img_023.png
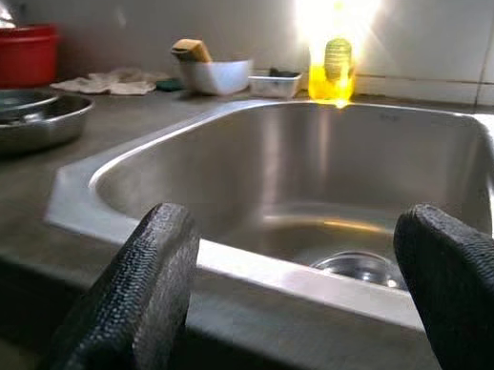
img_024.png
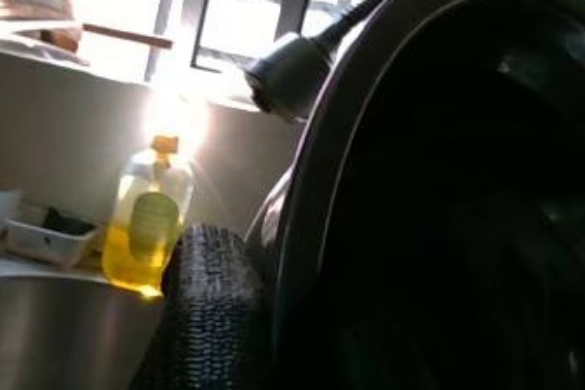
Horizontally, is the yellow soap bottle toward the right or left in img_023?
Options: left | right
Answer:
right
